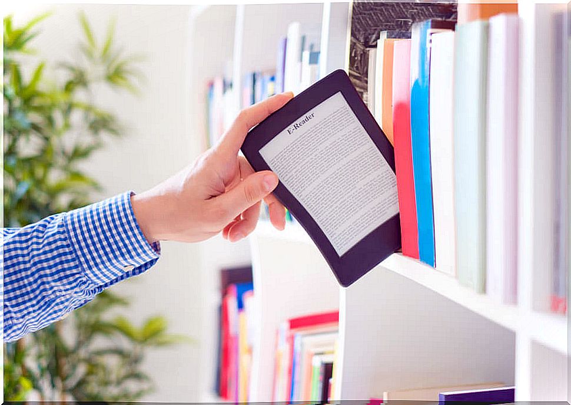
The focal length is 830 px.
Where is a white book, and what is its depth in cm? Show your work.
Pixel: (502, 158)
Edge pixels: (502, 14), (502, 302)
Span in pixels = 302 − 14 = 288 px
Physical span ≈ 22.8 cm
Depth = focal length × physical span / span in pixels = 830 × 22.8 / 288 = 65.7 cm
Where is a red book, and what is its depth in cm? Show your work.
Pixel: (403, 147)
Edge pixels: (398, 41), (412, 257)
Span in pixels = √((412 − 398)² + (257 − 41)²) = 216 px
Physical span ≈ 21.7 cm
Depth = focal length × physical span / span in pixels = 830 × 21.7 / 216 = 83.4 cm
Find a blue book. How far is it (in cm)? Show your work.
Pixel: (422, 131)
Edge pixels: (422, 21), (426, 263)
Span in pixels = √((426 − 422)² + (263 − 21)²) = 242 px
Physical span ≈ 23.0 cm
Depth = focal length × physical span / span in pixels = 830 × 23.0 / 242 = 78.9 cm
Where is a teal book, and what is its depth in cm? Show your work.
Pixel: (470, 152)
Edge pixels: (470, 22), (470, 286)
Span in pixels = 286 − 22 = 264 px
Physical span ≈ 22.0 cm
Depth = focal length × physical span / span in pixels = 830 × 22.0 / 264 = 69.2 cm
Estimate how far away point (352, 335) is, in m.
0.966
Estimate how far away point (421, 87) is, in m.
0.772
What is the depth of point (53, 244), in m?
1.034
